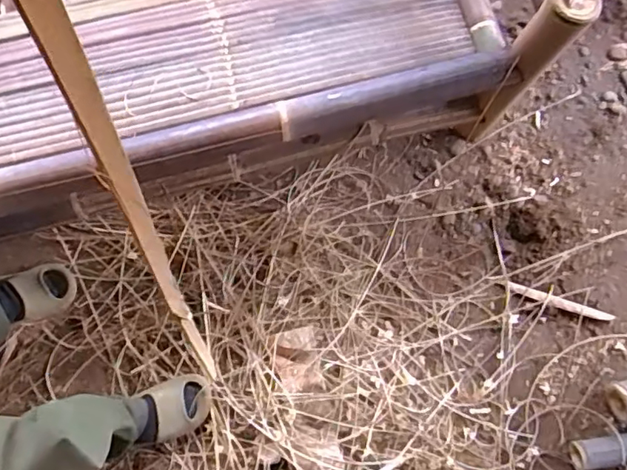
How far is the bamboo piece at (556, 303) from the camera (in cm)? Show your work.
Opposite edges: (499, 283), (613, 320)
Actual size ≈ 27.2 cm
Size in the image = √((613 - 499)² + (320 - 283)²) = 120 px
Focal length ≈ 550 px
Depth = focal length · actual size / size in the image = 550 · 27.2 / 120 = 124.7 cm
